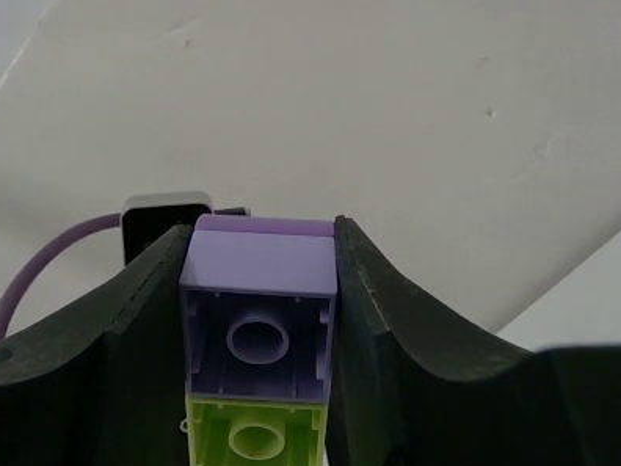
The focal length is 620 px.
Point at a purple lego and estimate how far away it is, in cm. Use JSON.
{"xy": [257, 289], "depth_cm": 12.4}
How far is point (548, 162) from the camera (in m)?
0.587
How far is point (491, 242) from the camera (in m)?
0.620
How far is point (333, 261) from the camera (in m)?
0.132
